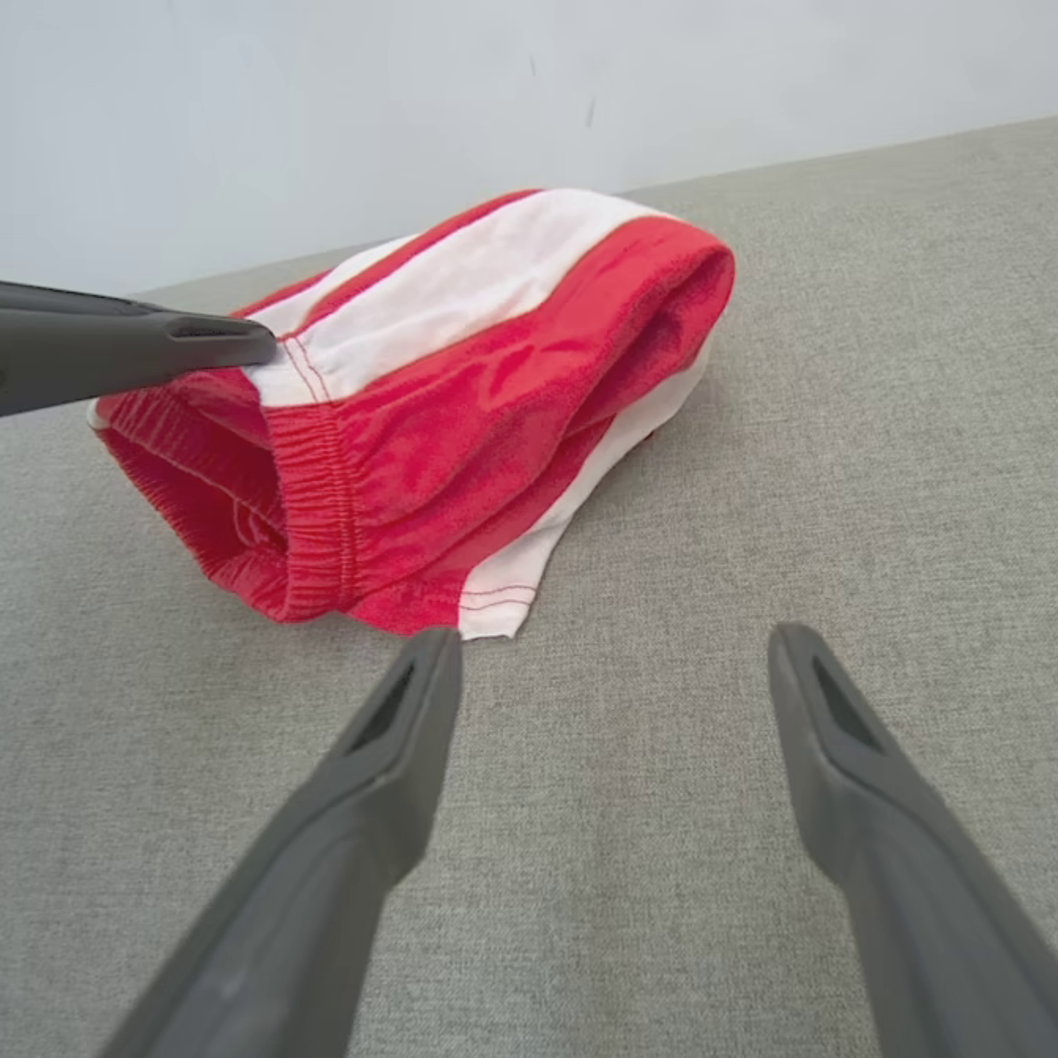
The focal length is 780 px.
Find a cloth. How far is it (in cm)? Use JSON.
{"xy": [371, 470], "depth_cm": 21.2}
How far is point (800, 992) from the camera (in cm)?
16.9
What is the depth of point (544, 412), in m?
0.211
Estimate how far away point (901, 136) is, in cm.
55.1
